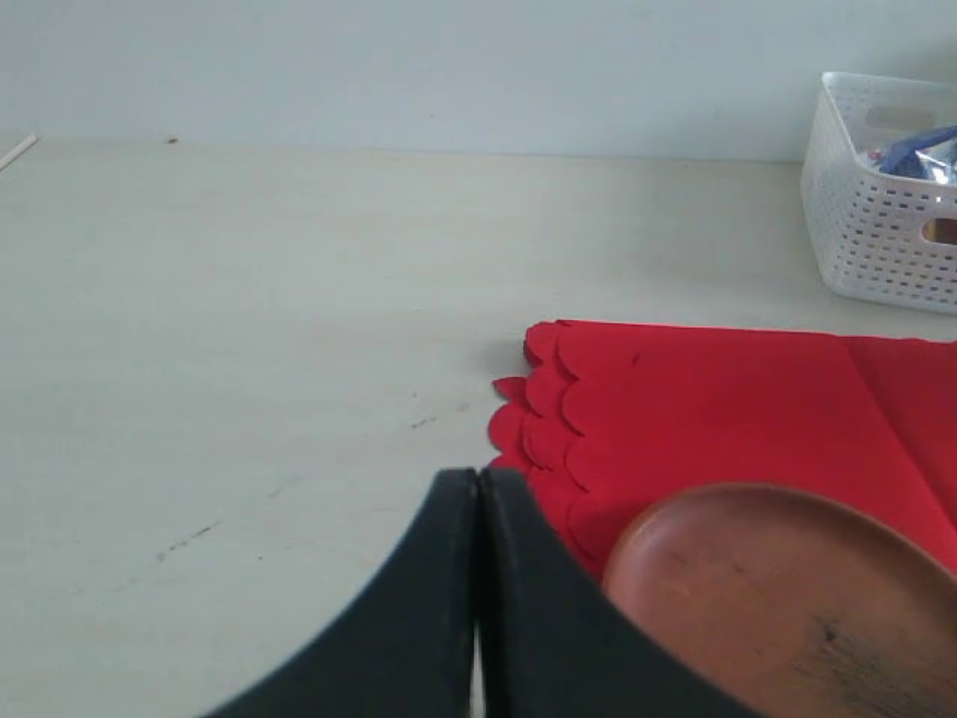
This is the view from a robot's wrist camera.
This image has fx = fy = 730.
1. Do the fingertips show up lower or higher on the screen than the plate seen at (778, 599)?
higher
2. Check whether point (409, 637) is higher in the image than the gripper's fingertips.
no
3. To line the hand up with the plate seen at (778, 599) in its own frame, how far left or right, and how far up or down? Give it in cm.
right: 11 cm, down: 13 cm
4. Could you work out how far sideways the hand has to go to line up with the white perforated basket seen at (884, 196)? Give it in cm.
right: 24 cm
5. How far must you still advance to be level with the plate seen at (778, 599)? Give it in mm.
130 mm
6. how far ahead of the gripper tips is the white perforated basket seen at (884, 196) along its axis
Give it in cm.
33 cm
